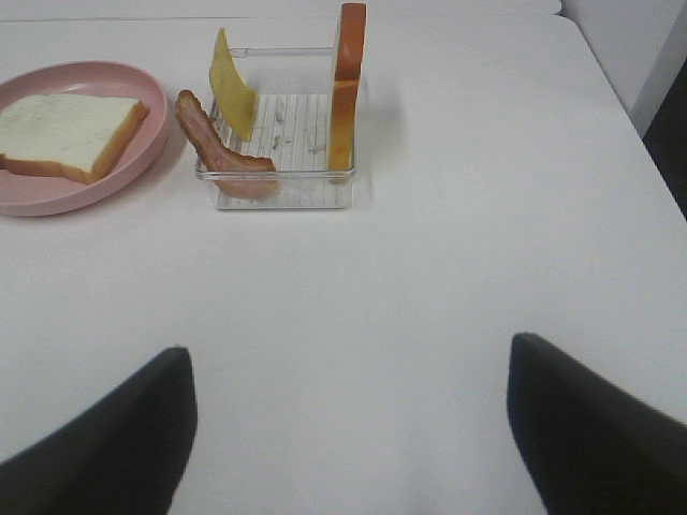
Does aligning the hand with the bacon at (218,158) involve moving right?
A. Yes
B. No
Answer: B.
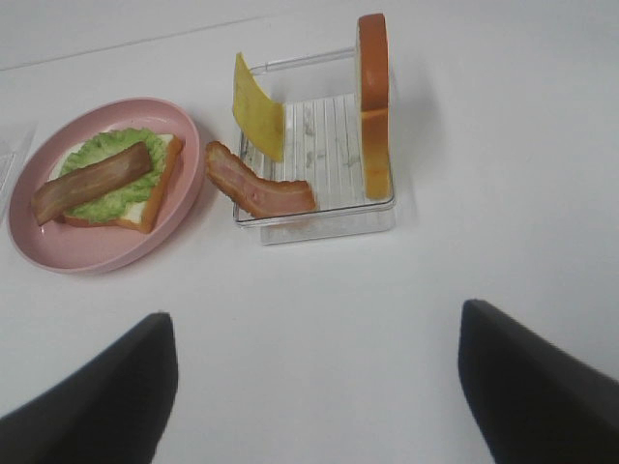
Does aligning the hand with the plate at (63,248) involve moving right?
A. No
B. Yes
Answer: A.
